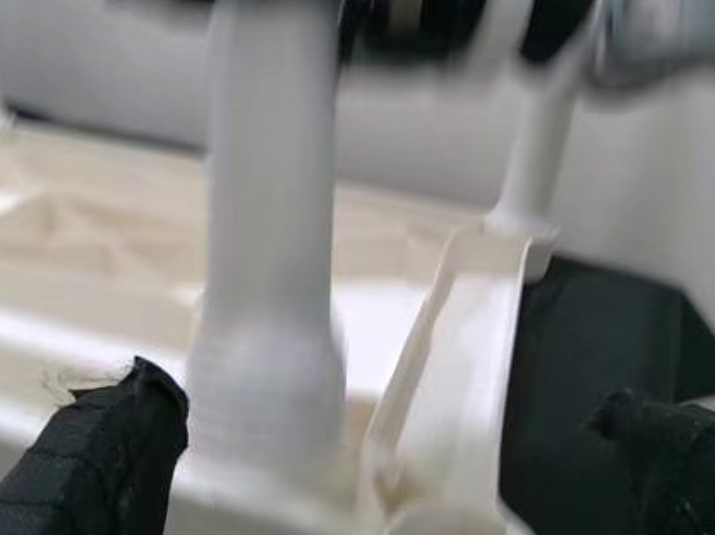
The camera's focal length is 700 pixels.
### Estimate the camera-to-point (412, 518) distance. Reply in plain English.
Estimated at 24.5 cm.

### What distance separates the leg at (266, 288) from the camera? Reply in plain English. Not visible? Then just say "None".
20.9 cm.

